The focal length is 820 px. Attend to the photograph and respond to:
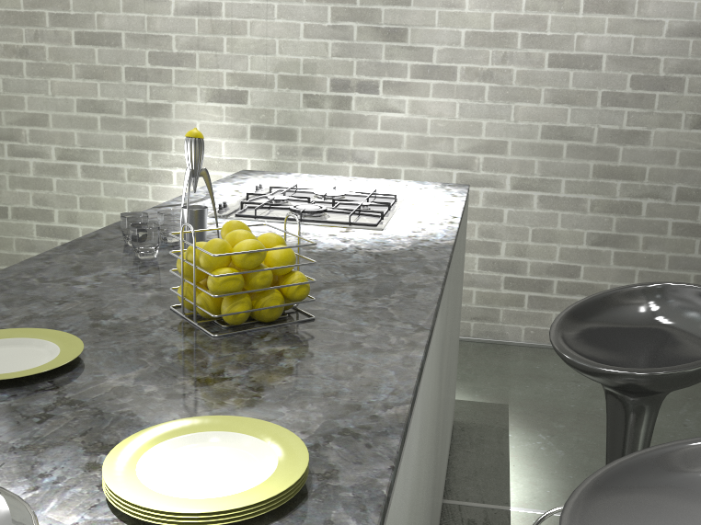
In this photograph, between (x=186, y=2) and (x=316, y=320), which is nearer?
(x=316, y=320)

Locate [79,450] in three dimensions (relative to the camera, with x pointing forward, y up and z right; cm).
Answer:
(97, -22, -31)

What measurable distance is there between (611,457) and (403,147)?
8.10 feet

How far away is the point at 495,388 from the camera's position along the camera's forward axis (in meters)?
3.68

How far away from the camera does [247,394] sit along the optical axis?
114cm

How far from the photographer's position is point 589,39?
12.6ft

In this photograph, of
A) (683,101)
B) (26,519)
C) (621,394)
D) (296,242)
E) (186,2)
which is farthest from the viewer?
(186,2)

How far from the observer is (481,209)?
4125 millimetres

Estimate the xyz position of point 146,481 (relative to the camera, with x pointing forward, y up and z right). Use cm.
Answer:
(86, -23, -21)

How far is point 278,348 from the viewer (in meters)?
1.31

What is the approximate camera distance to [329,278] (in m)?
1.74

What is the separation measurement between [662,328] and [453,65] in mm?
2322

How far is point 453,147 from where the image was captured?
160 inches

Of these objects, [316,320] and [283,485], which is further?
[316,320]

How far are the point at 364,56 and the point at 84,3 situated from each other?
58.3 inches

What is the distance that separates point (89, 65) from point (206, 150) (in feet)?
2.46

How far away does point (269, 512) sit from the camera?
85 cm

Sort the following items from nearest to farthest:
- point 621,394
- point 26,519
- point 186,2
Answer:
point 26,519 → point 621,394 → point 186,2

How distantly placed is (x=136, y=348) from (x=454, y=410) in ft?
7.65

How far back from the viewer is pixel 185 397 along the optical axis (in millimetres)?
1124

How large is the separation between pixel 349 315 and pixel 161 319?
1.08ft

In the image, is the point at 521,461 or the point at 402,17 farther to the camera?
the point at 402,17

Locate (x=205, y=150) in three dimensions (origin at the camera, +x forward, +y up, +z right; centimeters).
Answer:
(432, 59, -76)
